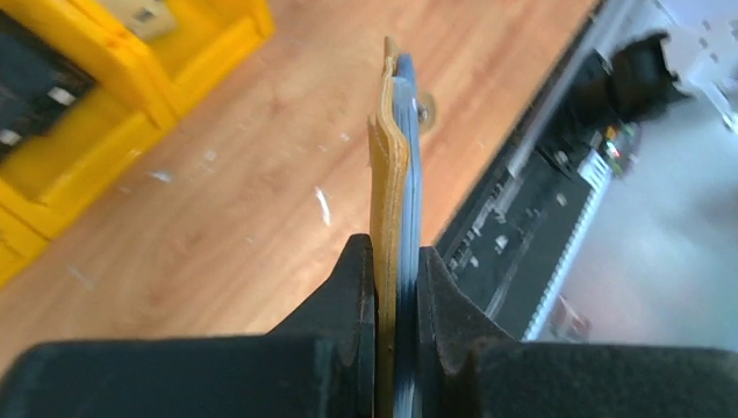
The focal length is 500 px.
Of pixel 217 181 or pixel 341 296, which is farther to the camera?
pixel 217 181

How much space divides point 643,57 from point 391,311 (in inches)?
20.72

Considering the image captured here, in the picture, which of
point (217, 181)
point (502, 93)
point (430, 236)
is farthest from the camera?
point (502, 93)

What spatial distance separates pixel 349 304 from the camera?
9.6cm

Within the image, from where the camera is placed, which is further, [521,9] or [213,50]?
[521,9]

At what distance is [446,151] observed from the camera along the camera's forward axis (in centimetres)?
53.6

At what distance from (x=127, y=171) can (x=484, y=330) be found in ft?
1.259

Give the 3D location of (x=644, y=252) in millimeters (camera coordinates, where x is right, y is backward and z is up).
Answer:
(367, -644, -58)

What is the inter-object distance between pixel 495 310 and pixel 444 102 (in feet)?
0.755

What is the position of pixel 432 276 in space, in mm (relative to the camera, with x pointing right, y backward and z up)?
(14, -111, -15)

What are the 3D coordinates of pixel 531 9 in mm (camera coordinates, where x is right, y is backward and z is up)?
(215, -637, 263)

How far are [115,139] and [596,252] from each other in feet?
1.738

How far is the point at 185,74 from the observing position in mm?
385

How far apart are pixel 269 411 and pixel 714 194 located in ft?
2.934

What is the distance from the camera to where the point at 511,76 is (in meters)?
0.599

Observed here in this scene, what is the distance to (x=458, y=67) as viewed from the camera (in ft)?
1.853

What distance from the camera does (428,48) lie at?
0.552 m

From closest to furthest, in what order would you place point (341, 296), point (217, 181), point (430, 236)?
point (341, 296) → point (217, 181) → point (430, 236)

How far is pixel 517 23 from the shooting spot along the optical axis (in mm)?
620

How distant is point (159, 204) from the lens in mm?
409

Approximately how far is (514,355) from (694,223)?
819 millimetres

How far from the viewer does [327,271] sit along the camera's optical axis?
45.7 centimetres

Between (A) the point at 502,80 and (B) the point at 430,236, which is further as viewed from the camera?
(A) the point at 502,80
